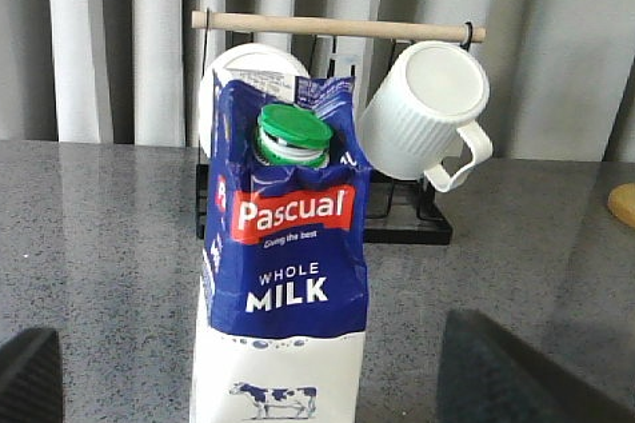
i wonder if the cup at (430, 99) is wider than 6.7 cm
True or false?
true

